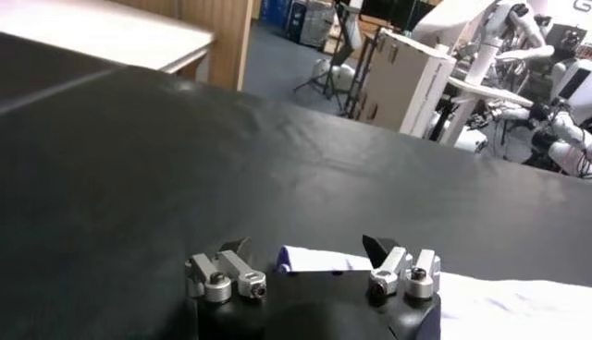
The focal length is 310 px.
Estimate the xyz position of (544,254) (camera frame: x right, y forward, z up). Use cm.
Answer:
(28.8, 34.9, -9.7)

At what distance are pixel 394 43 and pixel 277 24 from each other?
19.916ft

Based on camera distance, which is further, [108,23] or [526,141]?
[526,141]

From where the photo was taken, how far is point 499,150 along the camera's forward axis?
3231 mm

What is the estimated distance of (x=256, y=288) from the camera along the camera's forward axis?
0.493ft

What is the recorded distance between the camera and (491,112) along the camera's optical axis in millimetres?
2011

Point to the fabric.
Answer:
[319, 259]

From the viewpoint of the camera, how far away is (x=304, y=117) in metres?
0.522

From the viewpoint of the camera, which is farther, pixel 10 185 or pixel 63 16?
pixel 63 16

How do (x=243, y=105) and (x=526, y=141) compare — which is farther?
(x=526, y=141)

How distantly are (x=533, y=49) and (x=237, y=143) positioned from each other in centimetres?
278.1

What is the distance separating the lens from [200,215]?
0.271m

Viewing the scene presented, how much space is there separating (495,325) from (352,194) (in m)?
0.182

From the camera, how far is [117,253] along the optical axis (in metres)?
0.218

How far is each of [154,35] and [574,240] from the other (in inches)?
37.54

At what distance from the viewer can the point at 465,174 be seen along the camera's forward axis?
490 millimetres

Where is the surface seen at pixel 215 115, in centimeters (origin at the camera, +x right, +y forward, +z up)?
(-12.1, 44.7, 8.1)

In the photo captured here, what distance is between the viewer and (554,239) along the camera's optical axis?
382 millimetres
